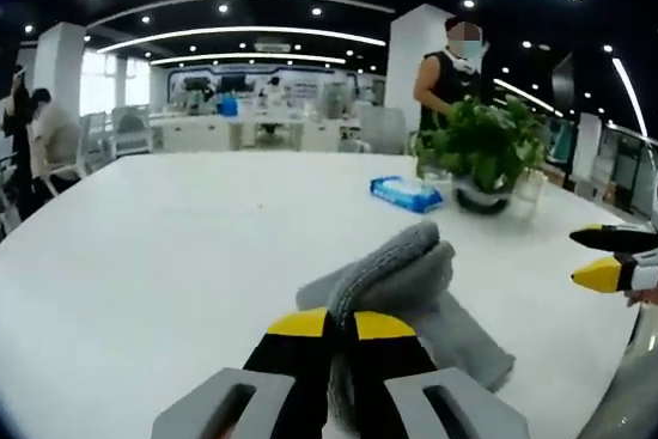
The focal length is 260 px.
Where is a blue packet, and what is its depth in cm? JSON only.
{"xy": [409, 194], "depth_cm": 58.4}
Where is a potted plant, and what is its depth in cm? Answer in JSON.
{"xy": [486, 146], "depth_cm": 51.4}
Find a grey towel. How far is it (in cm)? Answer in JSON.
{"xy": [401, 281], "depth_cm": 11.0}
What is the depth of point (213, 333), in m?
0.215
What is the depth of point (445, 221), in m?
0.533
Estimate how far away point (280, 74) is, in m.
5.375
